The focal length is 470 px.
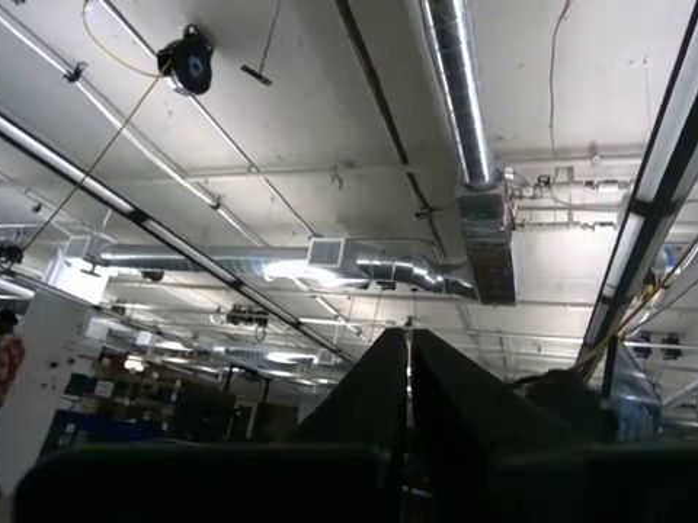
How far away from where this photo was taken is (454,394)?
7.2 cm

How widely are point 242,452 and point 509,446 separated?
1.38 inches

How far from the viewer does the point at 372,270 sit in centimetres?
366.7

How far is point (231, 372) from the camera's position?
5237 millimetres

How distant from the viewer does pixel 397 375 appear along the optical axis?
80 mm

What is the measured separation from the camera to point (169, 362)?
532.6 cm

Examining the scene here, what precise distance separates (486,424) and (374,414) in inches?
0.60

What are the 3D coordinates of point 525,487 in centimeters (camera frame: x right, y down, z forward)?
(1.8, 2.3, 4.6)

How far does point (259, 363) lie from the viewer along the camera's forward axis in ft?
17.341

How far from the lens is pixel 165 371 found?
5.274 m

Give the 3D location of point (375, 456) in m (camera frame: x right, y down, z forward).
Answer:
(0.002, 0.015, 0.035)

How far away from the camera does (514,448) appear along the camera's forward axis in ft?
0.182

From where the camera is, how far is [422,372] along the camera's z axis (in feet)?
0.282

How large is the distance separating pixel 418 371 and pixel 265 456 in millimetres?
56

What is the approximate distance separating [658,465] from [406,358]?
5.6 centimetres

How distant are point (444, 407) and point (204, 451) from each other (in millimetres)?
46

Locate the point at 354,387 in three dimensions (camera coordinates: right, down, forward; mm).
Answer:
(1, 20, 75)
